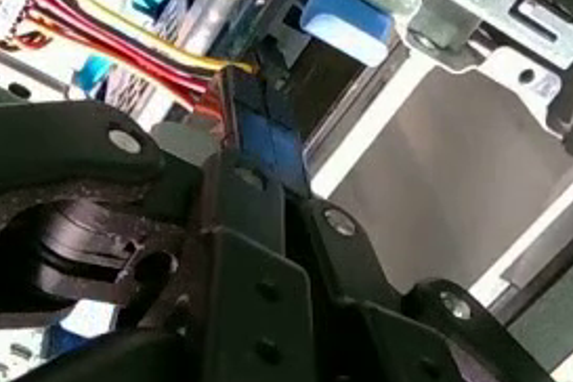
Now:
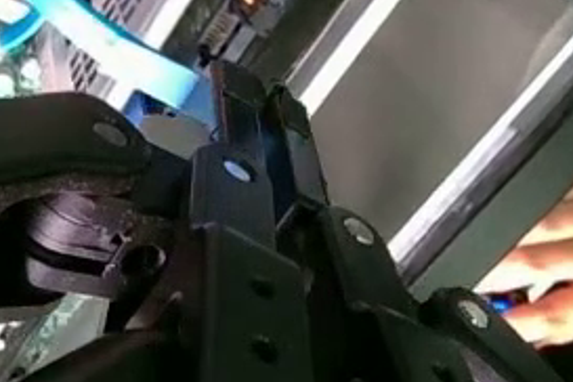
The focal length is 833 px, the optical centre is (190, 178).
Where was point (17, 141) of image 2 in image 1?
on the gripper
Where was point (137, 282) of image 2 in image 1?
on the gripper
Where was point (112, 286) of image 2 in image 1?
on the gripper
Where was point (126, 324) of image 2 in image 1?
on the gripper
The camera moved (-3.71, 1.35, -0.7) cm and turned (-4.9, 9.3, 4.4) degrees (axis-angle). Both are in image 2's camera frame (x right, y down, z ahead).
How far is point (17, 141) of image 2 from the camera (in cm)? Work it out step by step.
Same point in image 1: it moves with the camera, so can't triangulate
Estimated depth ≈ 10.1 cm
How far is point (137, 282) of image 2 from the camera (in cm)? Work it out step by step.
Same point in image 1: it moves with the camera, so can't triangulate
Estimated depth ≈ 11.6 cm
